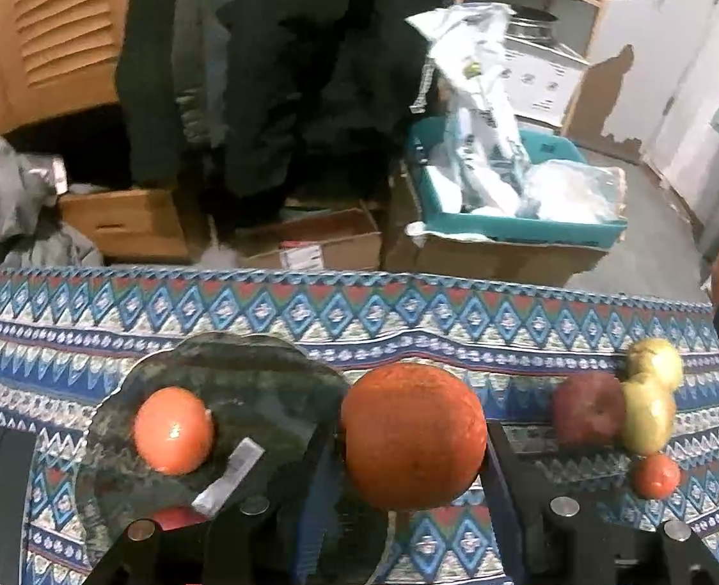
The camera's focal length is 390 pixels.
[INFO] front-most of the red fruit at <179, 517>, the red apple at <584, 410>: red fruit
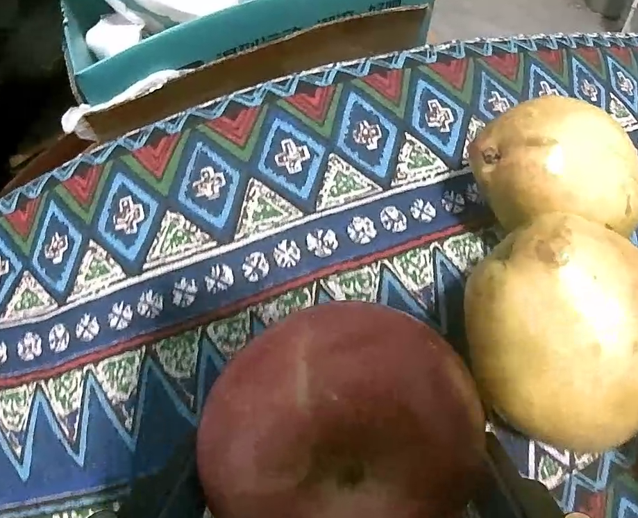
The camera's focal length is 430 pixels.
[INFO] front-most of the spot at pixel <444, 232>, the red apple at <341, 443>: red apple at <341, 443>
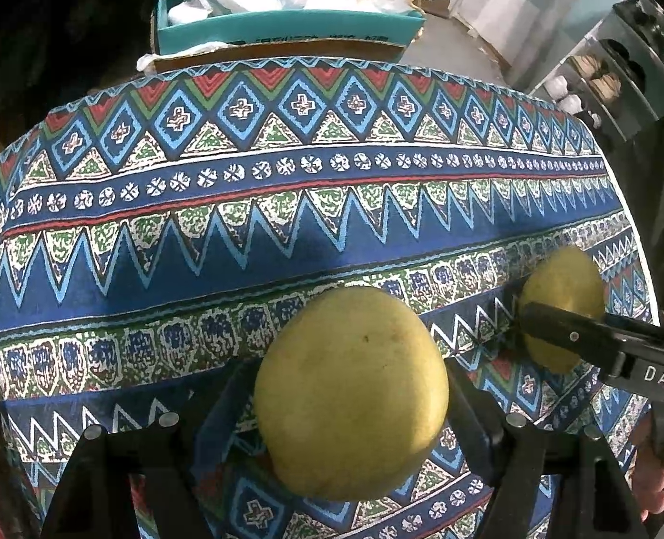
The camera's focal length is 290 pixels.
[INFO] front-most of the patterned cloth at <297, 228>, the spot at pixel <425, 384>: spot at pixel <425, 384>
